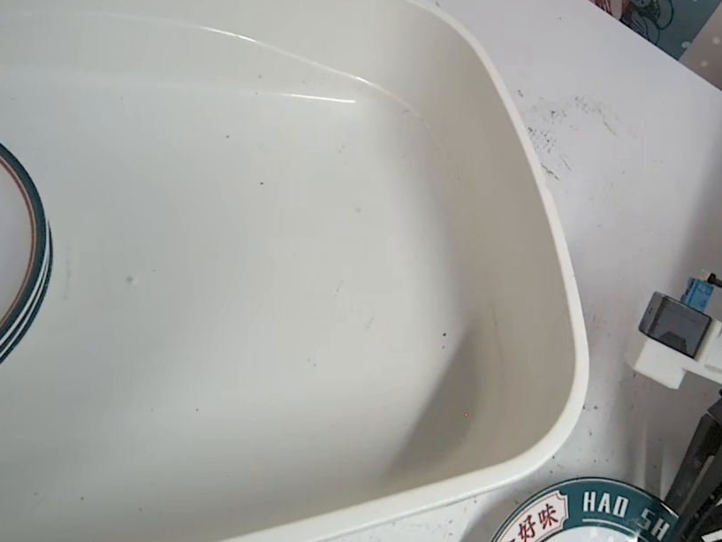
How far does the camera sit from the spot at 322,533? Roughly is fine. 24 centimeters or so.
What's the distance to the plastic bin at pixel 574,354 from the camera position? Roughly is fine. Looks like 30 centimeters.
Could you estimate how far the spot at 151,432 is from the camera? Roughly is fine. Depth: 34 centimeters.
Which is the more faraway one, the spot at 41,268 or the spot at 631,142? The spot at 631,142 is further.
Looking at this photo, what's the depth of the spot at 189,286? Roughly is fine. It's roughly 38 centimeters from the lens.
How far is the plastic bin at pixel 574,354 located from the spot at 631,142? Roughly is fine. Looks like 31 centimeters.
